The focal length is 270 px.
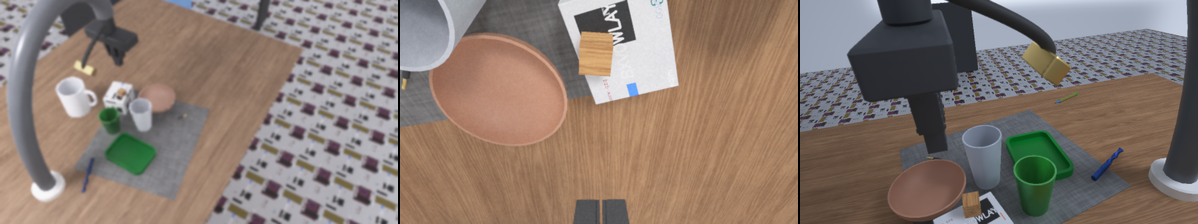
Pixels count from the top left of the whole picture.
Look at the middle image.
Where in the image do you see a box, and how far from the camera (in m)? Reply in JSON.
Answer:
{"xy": [632, 44], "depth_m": 0.207}

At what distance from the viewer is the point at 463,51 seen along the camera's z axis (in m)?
0.267

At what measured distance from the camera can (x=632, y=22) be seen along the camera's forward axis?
196 millimetres

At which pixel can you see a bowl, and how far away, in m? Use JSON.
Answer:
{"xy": [500, 90], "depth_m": 0.309}

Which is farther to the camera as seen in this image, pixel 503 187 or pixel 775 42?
pixel 503 187

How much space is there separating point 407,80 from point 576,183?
0.867 feet

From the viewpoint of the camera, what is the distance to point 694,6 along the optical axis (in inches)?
9.95

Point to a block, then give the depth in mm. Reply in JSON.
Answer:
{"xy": [596, 53], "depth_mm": 187}

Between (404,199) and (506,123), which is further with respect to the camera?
(404,199)

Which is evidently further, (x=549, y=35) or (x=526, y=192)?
(x=526, y=192)

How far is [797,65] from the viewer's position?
0.290 metres

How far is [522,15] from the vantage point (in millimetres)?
259

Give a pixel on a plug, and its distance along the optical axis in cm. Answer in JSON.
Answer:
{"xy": [405, 77], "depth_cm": 29.7}

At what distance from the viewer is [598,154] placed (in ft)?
1.257

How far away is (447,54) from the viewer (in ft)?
0.546

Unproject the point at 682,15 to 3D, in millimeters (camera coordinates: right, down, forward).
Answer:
(80, -92, 258)

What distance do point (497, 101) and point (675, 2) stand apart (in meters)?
0.222

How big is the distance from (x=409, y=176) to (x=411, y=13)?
1.057 feet

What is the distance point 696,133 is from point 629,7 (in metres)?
0.222

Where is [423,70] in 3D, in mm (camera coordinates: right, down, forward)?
(-113, -27, 174)

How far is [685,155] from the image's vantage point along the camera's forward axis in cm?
38.2
